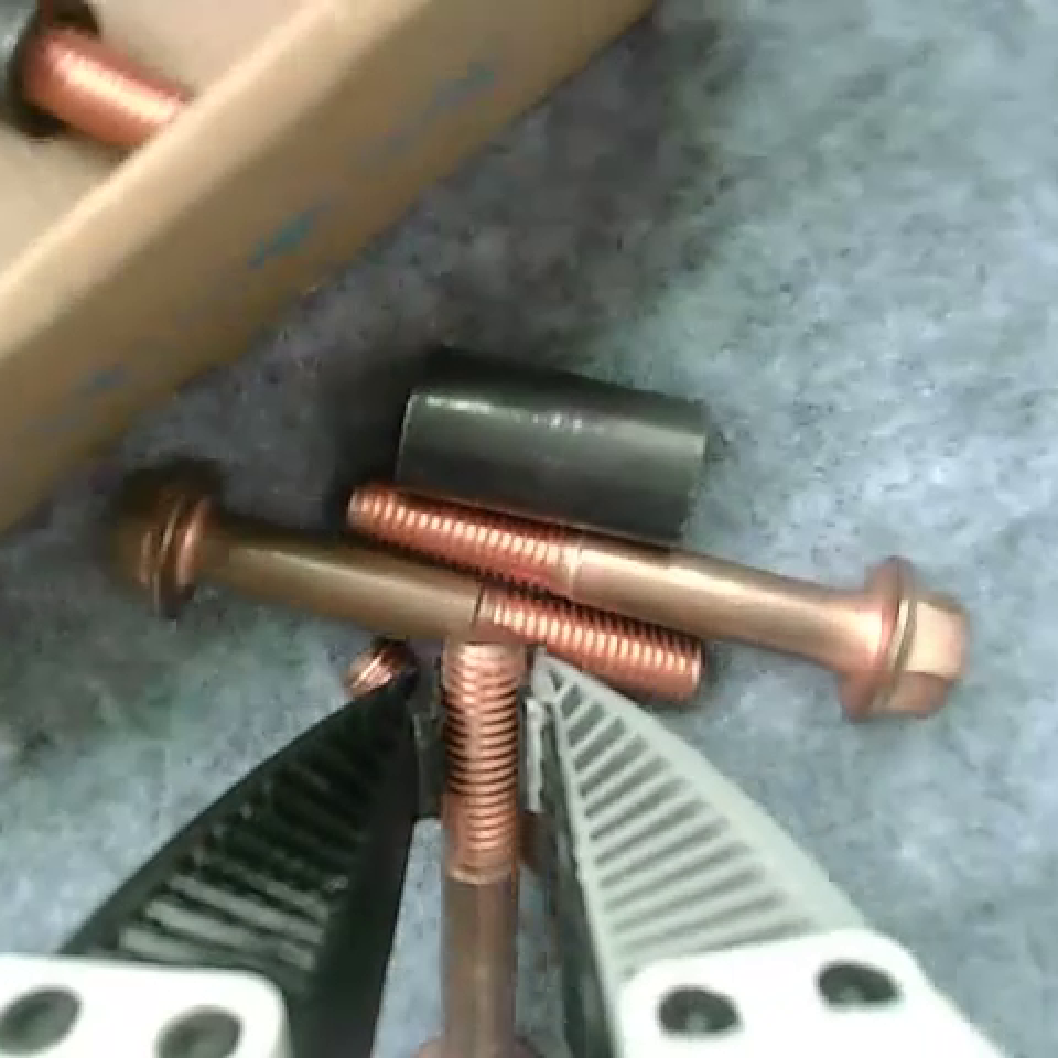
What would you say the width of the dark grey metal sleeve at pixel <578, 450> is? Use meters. 0.017
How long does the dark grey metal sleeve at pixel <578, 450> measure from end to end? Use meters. 0.033
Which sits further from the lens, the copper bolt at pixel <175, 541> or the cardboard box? copper bolt
